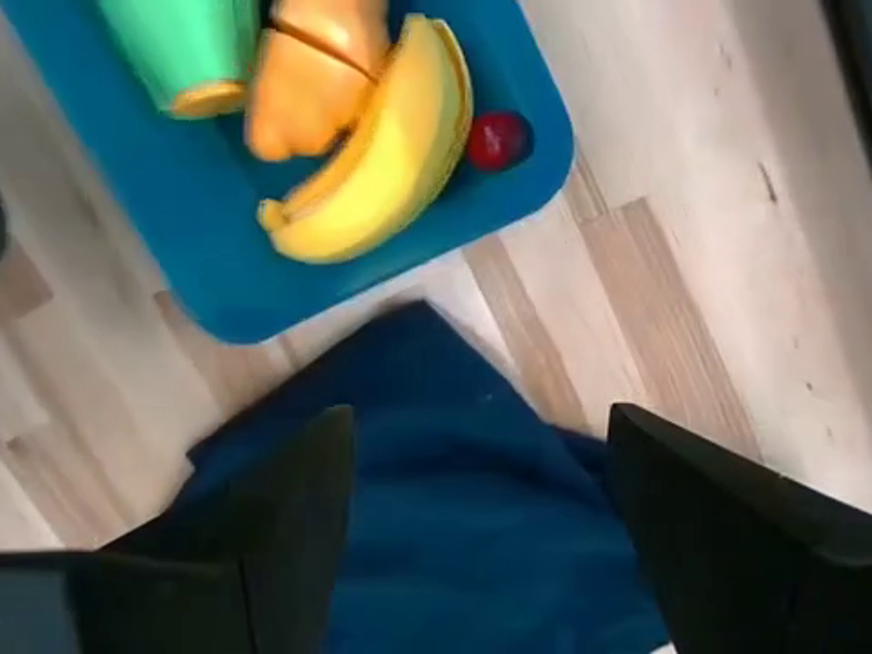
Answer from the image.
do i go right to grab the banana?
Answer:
no
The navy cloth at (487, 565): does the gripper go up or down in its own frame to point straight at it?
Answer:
down
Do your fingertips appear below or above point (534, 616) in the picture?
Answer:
above
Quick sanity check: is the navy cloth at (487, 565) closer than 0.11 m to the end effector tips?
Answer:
no
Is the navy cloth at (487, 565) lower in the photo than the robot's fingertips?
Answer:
yes
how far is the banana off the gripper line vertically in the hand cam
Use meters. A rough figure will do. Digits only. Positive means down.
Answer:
-0.03
